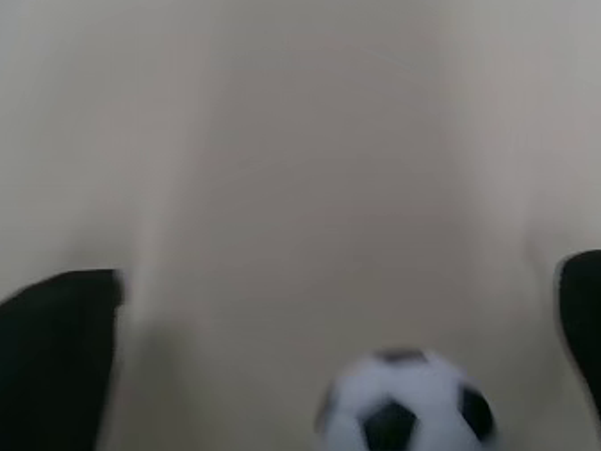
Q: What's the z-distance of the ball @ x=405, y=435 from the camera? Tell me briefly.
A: The z-distance from the camera to the ball @ x=405, y=435 is 8.1 cm.
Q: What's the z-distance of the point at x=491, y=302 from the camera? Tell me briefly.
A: The z-distance from the camera to the point at x=491, y=302 is 10.8 cm.
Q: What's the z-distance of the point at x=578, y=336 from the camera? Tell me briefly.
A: The z-distance from the camera to the point at x=578, y=336 is 8.8 cm.
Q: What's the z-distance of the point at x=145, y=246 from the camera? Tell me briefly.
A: The z-distance from the camera to the point at x=145, y=246 is 11.8 cm.
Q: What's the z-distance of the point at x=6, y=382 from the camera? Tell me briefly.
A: The z-distance from the camera to the point at x=6, y=382 is 6.6 cm.
